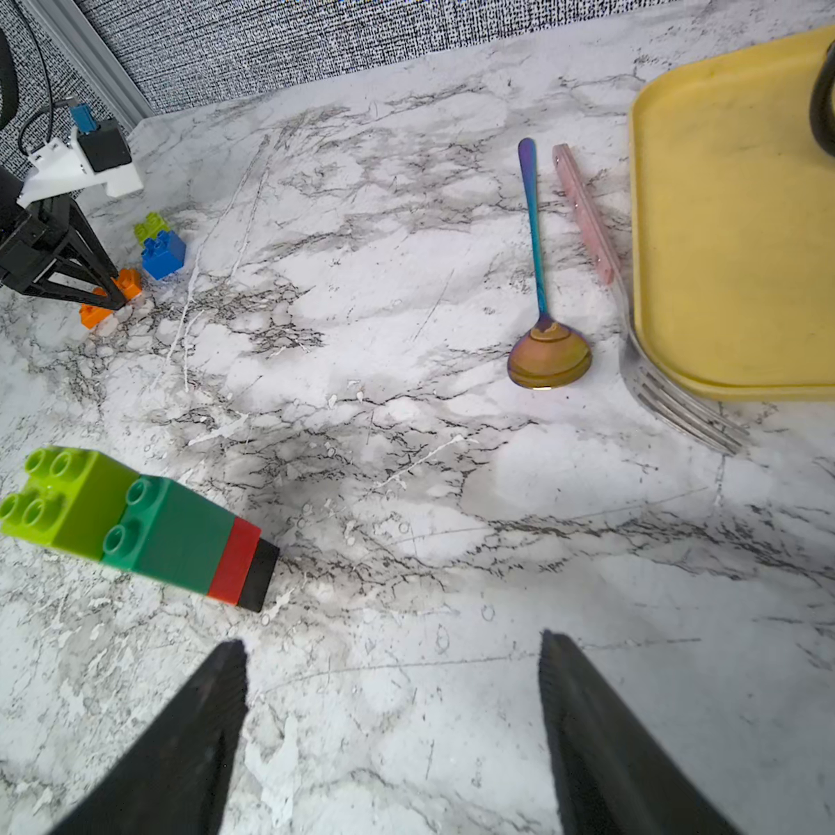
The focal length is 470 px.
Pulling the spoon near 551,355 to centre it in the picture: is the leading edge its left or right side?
Left.

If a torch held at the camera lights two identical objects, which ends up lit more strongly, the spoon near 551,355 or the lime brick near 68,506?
The lime brick.

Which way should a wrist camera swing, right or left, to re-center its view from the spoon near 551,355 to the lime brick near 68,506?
Left.

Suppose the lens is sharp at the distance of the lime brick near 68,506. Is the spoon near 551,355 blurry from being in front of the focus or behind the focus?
Behind the focus.

